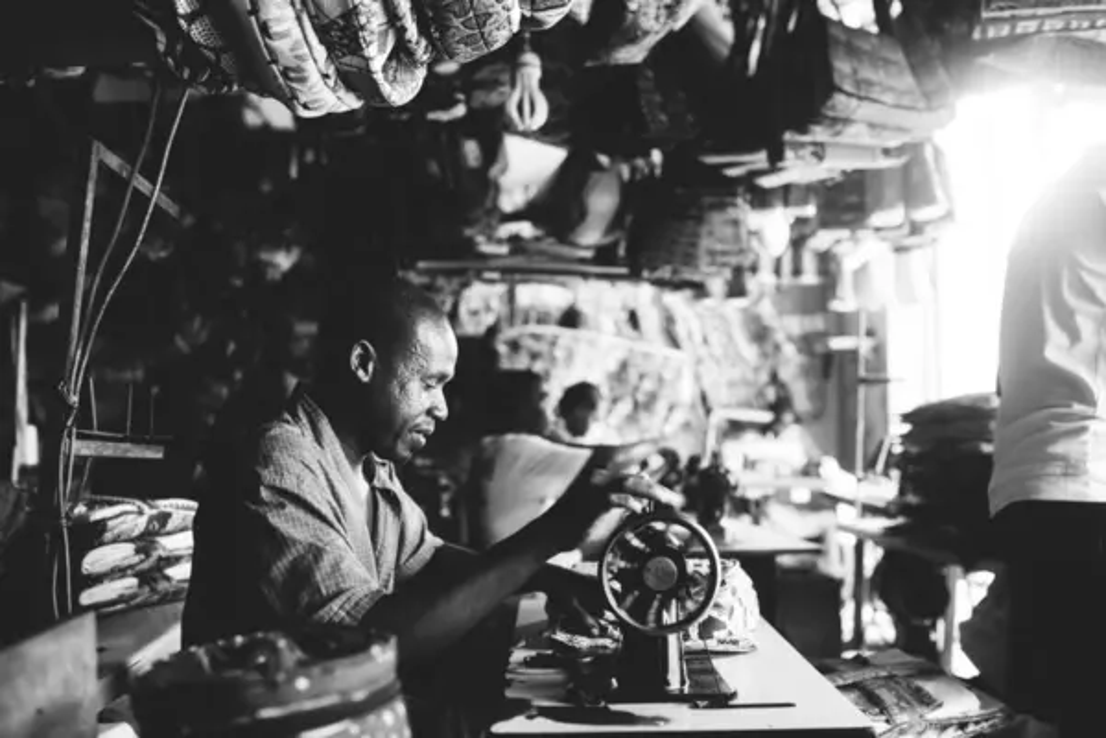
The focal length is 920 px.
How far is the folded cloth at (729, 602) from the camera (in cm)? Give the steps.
Endpoints: (733, 559), (696, 639)
Physical size ~ 22.4 cm
Size in the image = sqrt((733 - 696)**2 + (639 - 559)**2) = 88 px
Distance = focal length * physical size / size in the image = 920 * 22.4 / 88 = 234.2 cm
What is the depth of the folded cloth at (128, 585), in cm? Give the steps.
Endpoints: (79, 606), (190, 575)
Physical size ~ 38.5 cm
Size in the image = sqrt((190 - 79)**2 + (606 - 575)**2) = 115 px
Distance = focal length * physical size / size in the image = 920 * 38.5 / 115 = 308.0 cm
